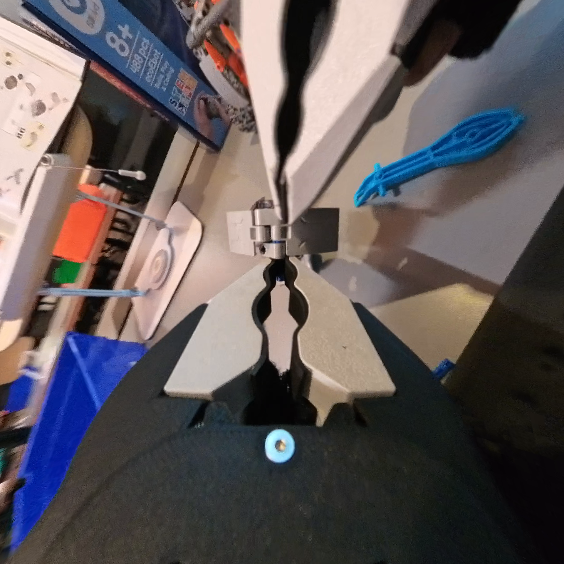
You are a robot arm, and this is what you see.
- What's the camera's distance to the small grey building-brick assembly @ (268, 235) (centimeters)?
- Around 12.4 centimeters.
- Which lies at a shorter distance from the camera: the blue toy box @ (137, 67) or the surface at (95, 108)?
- The blue toy box @ (137, 67) is closest.
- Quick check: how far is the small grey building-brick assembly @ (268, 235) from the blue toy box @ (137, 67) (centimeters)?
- approx 32.9 centimeters
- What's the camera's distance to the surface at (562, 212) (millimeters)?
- It's roughly 106 millimeters from the lens.
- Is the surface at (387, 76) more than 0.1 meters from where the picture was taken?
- No.
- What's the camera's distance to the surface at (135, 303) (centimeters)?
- It's about 47.5 centimeters away.
